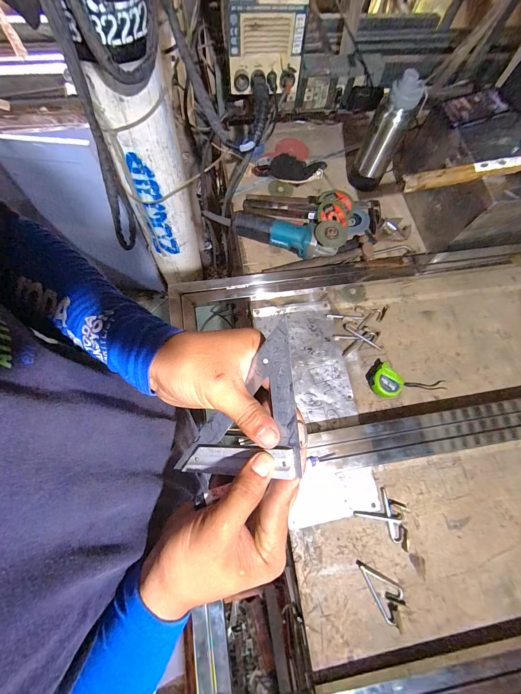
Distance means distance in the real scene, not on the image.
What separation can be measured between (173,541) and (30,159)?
1.193 m

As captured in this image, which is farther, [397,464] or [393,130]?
[393,130]

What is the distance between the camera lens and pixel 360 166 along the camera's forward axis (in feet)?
2.538

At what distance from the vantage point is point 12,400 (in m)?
0.168

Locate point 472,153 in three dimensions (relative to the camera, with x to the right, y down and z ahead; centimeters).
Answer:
(45.5, -41.6, 61.3)

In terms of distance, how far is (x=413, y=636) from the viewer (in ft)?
1.648

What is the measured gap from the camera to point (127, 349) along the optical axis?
235 millimetres

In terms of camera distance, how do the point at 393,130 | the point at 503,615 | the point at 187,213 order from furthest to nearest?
the point at 187,213 > the point at 393,130 > the point at 503,615

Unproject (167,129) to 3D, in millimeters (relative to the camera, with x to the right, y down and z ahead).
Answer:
(-264, -616, 808)

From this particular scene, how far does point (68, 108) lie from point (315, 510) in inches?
62.53

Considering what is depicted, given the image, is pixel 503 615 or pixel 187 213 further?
pixel 187 213

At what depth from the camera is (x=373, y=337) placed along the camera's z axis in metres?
0.674

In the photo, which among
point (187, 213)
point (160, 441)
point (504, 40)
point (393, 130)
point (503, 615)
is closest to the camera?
point (160, 441)

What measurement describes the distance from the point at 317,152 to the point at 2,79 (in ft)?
3.824

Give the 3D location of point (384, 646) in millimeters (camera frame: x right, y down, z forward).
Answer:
(216, 522, 497)

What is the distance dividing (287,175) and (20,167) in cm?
86.3

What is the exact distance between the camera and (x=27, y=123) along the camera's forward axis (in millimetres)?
1073

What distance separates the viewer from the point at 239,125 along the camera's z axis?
2.827ft

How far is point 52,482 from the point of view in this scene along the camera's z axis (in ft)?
0.587

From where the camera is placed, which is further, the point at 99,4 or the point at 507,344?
the point at 507,344

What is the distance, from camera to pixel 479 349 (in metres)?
0.685

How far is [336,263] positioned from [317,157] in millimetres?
366

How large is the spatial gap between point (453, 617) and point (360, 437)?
34.5 cm
